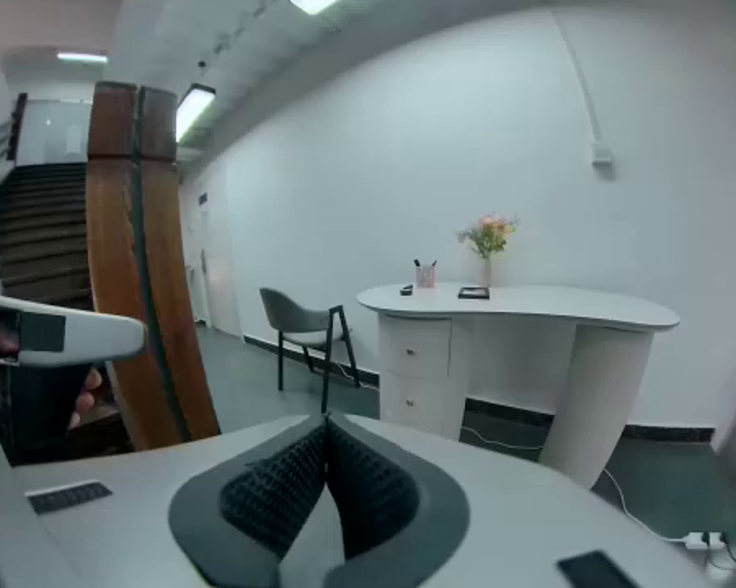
far object the point at [296, 387] vs the point at [286, 222]:
the point at [286, 222]
nearer item, the point at [289, 278] vs the point at [493, 311]:
the point at [493, 311]
the point at [281, 391] depth (from camera):
1.8 m
the point at [289, 278] distance from the point at [281, 391]:
1.0 m
the point at [286, 222] → the point at [296, 387] length:
1.4 m
the point at [227, 260] distance to camera:
2.8 m
sensor-to-point at [221, 159] distance:
2.7 m
